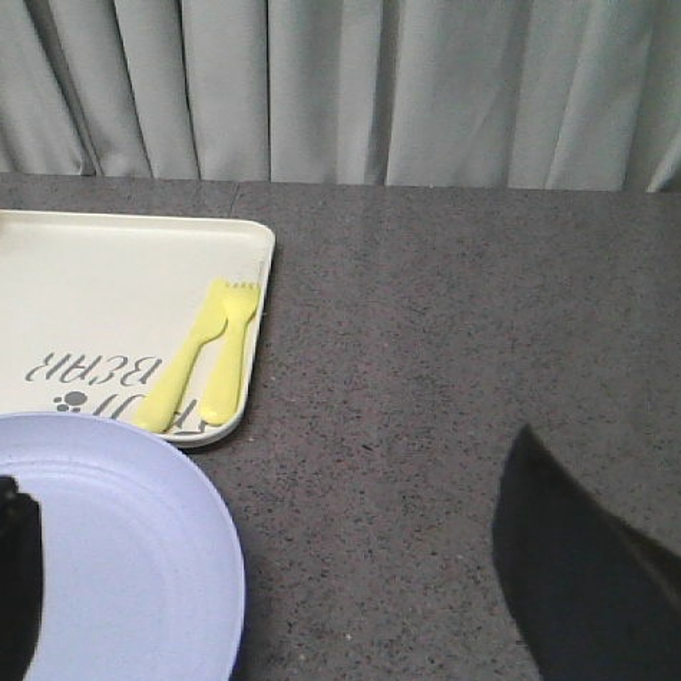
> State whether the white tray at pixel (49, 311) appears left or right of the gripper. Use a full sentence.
The side of the gripper that the white tray at pixel (49, 311) is on is the left.
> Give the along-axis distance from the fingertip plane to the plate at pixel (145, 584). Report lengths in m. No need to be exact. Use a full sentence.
Looking down the gripper's axis, the fingertips are behind the plate at pixel (145, 584) by 0.17 m.
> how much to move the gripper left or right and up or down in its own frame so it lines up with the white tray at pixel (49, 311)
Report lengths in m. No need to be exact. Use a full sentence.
To line the gripper up with the white tray at pixel (49, 311) in its own frame, it should move 0.15 m left and 0.10 m down.
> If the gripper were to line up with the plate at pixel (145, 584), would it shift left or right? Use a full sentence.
Relative to my fingers, the plate at pixel (145, 584) is on my left.
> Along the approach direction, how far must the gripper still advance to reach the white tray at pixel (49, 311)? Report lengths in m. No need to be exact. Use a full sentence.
Along where the gripper points, the separation between its tips and the white tray at pixel (49, 311) is 0.39 m.
